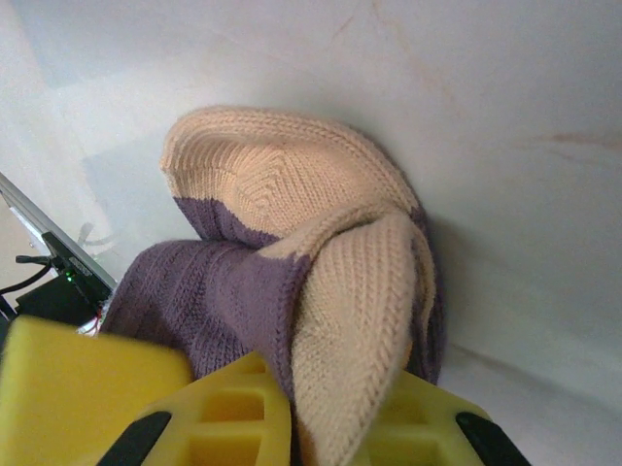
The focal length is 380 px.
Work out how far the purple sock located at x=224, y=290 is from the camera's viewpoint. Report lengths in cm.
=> Roughly 9.4 cm.
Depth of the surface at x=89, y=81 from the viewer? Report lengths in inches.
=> Roughly 6.1 in.
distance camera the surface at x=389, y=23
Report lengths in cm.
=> Roughly 6.3 cm.
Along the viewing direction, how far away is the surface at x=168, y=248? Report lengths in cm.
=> Roughly 11.5 cm.
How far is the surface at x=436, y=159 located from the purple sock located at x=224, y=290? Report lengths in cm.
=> Roughly 5.8 cm.
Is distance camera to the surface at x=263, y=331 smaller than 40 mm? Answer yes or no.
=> No.
